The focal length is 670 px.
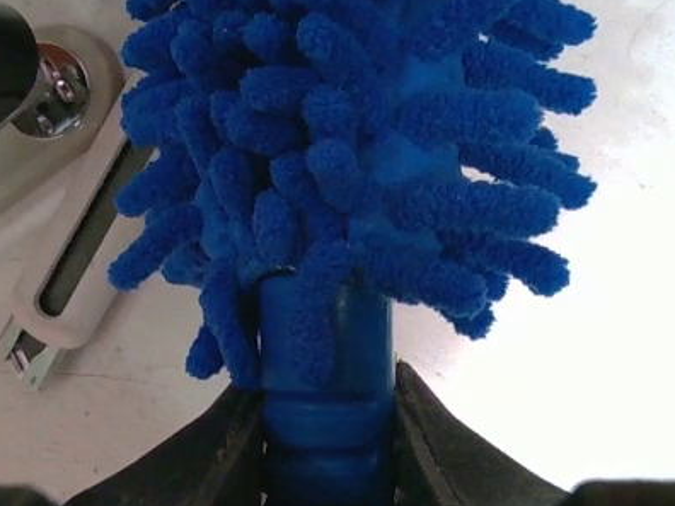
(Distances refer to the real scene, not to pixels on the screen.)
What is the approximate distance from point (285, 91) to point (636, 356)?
13.8 centimetres

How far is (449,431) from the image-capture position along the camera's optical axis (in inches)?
3.92

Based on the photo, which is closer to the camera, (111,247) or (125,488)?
(125,488)

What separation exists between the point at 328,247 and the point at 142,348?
121 mm

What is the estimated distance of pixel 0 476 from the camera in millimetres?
216

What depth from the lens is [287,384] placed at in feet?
0.370

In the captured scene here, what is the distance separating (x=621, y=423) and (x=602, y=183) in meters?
0.070

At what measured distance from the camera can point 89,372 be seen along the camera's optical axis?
0.691 ft

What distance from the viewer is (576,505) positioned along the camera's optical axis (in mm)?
40

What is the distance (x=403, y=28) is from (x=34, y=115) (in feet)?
0.435

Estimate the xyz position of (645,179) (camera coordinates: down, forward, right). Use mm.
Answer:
(-20, 189, 86)

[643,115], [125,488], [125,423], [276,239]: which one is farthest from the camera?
[125,423]

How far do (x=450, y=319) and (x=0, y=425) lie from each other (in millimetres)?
171

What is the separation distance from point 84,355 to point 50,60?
0.089m

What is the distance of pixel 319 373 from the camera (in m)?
0.110

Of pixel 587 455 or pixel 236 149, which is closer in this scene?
pixel 236 149

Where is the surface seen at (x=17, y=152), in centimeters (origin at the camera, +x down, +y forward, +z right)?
(-3.0, 20.0, -9.5)

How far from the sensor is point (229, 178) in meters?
0.112

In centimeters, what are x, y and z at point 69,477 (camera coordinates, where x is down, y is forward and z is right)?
(7.3, 21.3, -8.8)

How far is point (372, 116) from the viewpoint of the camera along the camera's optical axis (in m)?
0.106

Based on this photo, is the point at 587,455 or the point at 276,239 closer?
the point at 276,239

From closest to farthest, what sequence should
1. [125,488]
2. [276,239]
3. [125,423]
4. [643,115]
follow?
1. [125,488]
2. [276,239]
3. [643,115]
4. [125,423]

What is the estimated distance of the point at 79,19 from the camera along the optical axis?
0.206 m
